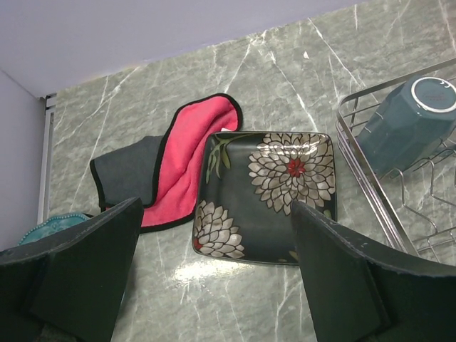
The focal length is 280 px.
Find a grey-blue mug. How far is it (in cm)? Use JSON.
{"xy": [414, 120], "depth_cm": 28.4}
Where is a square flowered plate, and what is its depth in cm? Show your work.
Location: (254, 171)
Opposite edges: (199, 193), (335, 200)
Apparent size = √((335 − 199)² + (200 − 193)²) = 136 px
Real size ≈ 19.2 cm
Distance = focal length × real size / apparent size = 280 × 19.2 / 136 = 39.5 cm
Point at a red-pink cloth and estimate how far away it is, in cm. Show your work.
Location: (201, 117)
Opposite edges: (149, 231), (221, 94)
Apparent size = √((221 − 149)² + (231 − 94)²) = 155 px
Real size ≈ 25.1 cm
Distance = focal length × real size / apparent size = 280 × 25.1 / 155 = 45.3 cm
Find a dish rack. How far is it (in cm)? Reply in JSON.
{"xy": [412, 202], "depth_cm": 38.3}
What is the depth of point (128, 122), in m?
0.516
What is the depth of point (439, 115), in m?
0.274
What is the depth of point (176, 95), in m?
0.521
